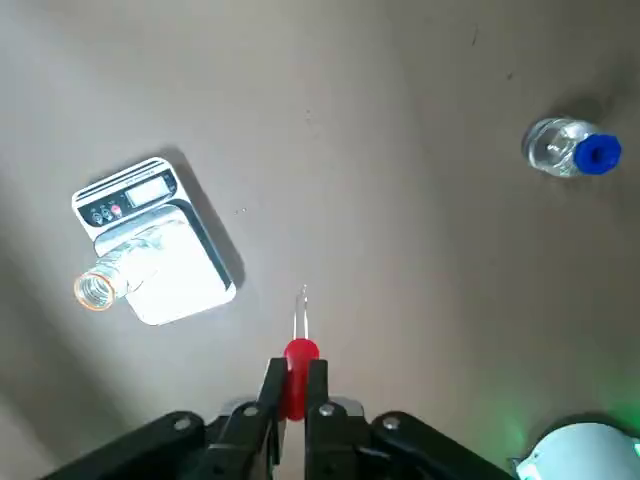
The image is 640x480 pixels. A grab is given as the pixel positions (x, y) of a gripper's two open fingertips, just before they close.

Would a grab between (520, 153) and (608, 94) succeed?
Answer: No

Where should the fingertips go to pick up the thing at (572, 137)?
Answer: [[555, 187], [604, 114]]

